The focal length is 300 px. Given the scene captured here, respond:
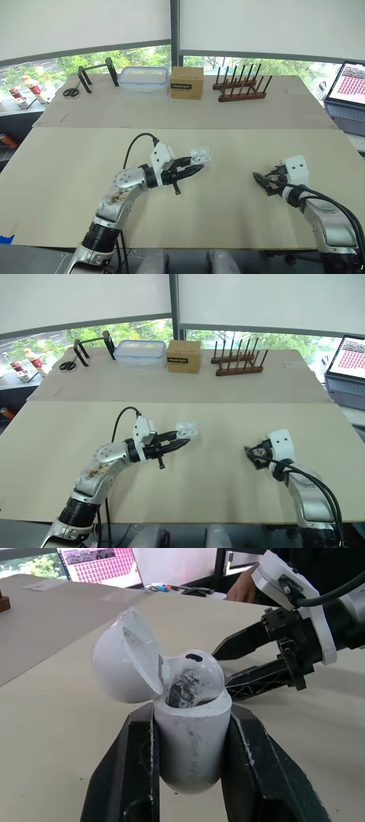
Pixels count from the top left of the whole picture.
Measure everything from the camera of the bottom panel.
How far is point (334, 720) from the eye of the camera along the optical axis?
0.901 ft

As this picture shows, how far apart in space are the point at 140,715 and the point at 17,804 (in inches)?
5.50

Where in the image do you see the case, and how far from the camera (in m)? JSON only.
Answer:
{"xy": [191, 740], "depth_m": 0.074}

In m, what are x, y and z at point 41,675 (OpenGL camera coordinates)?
(-0.146, 0.010, -0.304)

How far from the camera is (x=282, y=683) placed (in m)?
0.28

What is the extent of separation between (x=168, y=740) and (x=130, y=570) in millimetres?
1132

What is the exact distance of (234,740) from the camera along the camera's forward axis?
7.3cm

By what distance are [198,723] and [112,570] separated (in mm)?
1081

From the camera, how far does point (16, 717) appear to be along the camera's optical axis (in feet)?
0.79

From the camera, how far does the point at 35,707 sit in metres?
0.26

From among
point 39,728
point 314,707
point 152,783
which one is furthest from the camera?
point 314,707

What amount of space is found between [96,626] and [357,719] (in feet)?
1.13

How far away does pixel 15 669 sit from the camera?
0.31 m

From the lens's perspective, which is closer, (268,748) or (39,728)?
(268,748)

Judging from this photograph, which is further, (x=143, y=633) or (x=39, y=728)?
(x=39, y=728)

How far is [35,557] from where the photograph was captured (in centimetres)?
88.5

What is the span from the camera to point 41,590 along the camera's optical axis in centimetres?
58.9

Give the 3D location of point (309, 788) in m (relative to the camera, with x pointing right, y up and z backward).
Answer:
(0.027, -0.022, -0.064)
